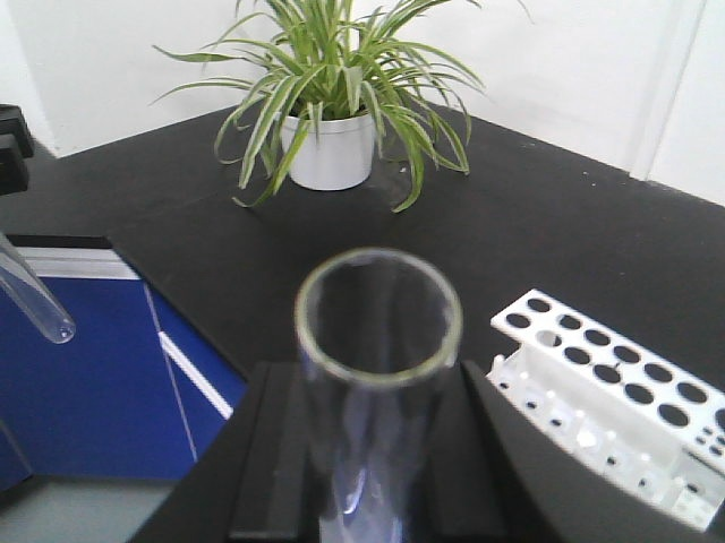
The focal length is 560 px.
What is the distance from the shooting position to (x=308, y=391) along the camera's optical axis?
0.086m

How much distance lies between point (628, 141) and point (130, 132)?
889mm

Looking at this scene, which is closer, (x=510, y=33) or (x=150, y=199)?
(x=150, y=199)

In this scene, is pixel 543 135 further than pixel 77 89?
Yes

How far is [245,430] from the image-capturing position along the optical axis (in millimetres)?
94

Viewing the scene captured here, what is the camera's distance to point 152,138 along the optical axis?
1065mm

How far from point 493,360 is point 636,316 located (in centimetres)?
19.8

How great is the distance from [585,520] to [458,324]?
0.033 m

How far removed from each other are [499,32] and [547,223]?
1.365 ft

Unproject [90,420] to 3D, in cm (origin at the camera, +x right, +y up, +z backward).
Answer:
(-54.7, -33.7, -112.3)

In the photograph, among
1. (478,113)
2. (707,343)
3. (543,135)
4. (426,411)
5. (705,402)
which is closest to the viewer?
(426,411)

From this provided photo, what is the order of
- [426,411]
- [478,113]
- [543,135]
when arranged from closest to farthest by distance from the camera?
[426,411] → [543,135] → [478,113]

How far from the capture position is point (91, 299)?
0.913 m

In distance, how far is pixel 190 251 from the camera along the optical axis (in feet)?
2.534

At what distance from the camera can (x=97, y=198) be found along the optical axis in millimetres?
886

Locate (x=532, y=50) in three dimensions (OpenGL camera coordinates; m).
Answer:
(0.297, 0.358, -1.010)

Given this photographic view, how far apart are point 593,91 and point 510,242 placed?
1.161ft

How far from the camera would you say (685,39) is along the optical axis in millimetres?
823

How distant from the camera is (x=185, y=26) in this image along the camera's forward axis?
1052 mm

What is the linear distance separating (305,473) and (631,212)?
88.8 centimetres

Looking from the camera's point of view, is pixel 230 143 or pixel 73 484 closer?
pixel 230 143

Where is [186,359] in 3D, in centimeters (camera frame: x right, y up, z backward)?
(-28.9, -17.5, -90.9)

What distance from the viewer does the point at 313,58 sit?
2.695 ft
